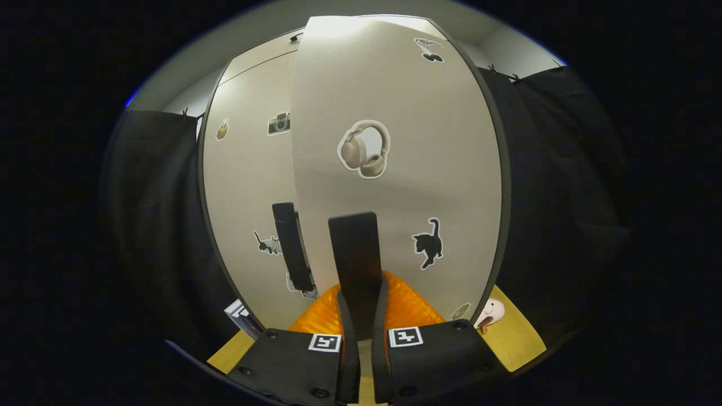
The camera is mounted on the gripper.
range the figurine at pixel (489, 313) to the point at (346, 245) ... 13.5in
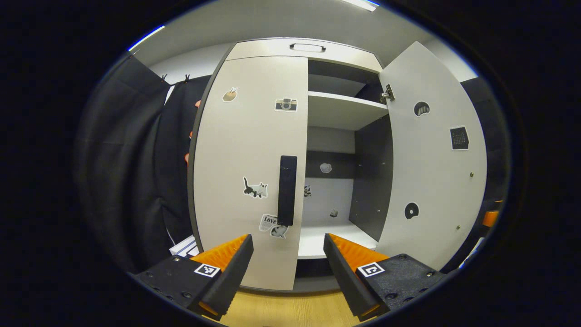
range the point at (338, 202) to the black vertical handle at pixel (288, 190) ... 15.8in
